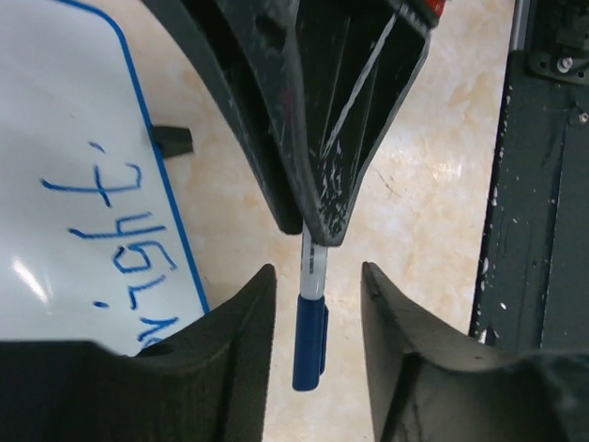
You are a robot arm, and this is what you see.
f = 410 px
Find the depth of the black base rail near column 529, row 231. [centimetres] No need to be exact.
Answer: 36 centimetres
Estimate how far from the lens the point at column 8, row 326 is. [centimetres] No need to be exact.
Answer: 20 centimetres
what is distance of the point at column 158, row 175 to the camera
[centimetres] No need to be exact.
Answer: 30 centimetres
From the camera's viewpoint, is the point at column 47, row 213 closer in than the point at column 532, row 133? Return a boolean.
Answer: true
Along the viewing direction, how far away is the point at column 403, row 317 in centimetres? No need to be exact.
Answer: 9 centimetres
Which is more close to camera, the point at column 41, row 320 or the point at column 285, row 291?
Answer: the point at column 41, row 320
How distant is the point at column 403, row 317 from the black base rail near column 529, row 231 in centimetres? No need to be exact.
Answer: 33 centimetres
